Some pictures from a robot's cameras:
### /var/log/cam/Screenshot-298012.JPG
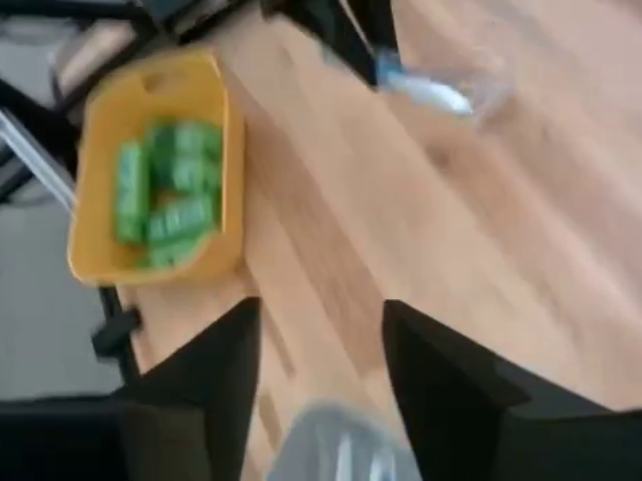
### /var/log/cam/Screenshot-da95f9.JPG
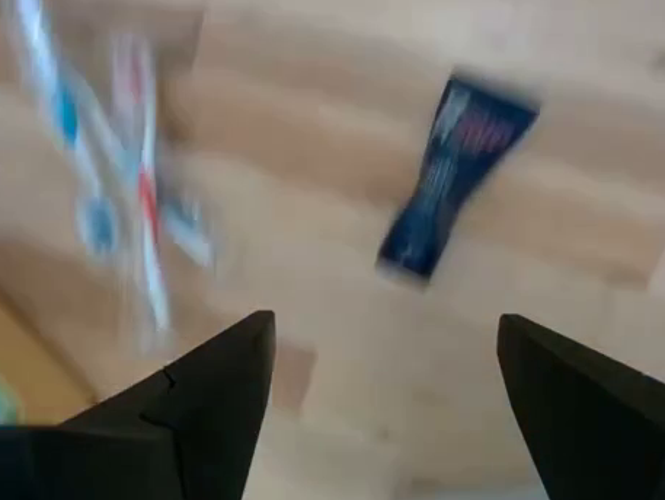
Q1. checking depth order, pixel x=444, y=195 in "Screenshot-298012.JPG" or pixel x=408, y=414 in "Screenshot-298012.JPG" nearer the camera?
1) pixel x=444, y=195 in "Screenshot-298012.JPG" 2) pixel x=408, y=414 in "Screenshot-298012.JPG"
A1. 2

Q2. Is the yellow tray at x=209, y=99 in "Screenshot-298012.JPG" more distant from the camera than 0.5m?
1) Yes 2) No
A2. 2

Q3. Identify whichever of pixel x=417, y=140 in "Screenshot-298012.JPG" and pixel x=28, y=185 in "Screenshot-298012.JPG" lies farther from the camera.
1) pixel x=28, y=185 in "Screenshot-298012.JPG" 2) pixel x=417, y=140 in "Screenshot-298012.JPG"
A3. 1

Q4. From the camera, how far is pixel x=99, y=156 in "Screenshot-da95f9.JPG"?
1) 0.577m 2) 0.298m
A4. 2

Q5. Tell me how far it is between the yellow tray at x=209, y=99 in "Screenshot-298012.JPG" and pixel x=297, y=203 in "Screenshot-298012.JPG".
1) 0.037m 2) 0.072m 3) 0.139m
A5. 3

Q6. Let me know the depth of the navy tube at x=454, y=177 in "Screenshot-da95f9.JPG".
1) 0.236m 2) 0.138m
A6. 1

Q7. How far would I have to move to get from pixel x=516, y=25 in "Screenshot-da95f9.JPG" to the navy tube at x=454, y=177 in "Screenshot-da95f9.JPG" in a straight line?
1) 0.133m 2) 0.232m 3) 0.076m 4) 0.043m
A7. 3

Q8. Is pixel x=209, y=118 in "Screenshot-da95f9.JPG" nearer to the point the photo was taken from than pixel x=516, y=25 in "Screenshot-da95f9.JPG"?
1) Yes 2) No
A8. 2

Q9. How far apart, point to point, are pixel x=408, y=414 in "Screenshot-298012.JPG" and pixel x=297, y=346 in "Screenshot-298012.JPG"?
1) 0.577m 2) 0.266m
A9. 2

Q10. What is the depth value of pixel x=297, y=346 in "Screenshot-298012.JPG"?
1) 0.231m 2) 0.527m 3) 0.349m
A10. 3

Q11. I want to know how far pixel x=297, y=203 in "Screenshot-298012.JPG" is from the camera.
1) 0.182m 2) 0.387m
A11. 2

